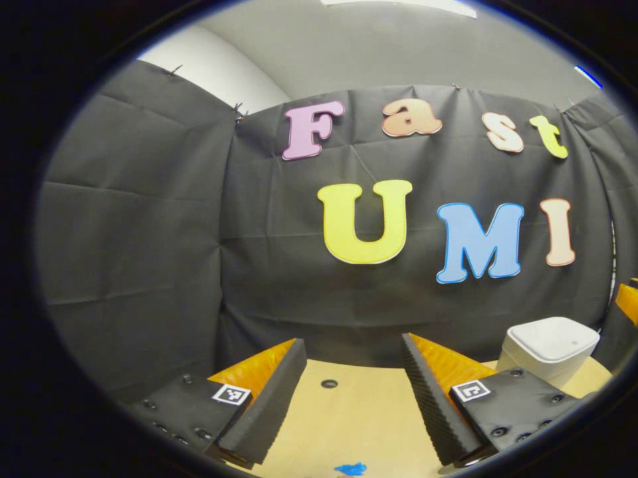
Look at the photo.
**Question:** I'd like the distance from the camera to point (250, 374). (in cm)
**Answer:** around 9.1 cm

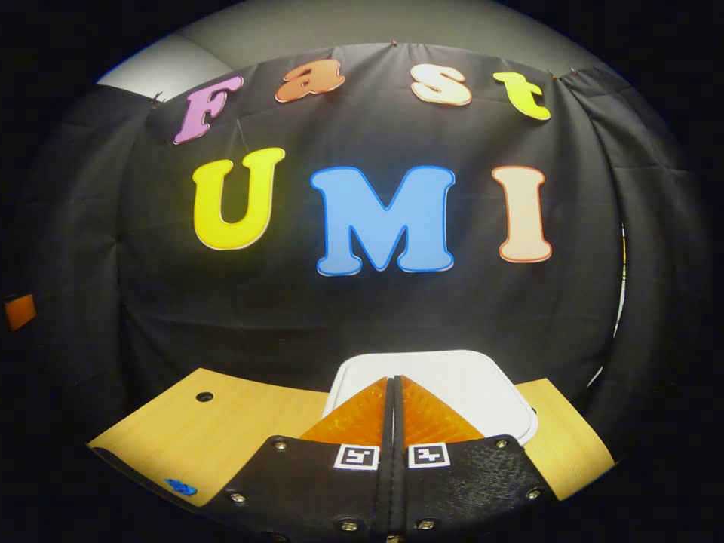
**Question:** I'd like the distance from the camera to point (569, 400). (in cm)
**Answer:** around 50.3 cm

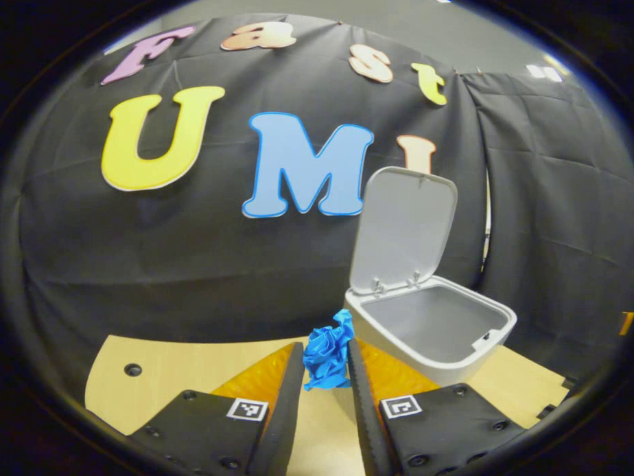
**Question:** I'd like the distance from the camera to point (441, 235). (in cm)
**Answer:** around 35.7 cm

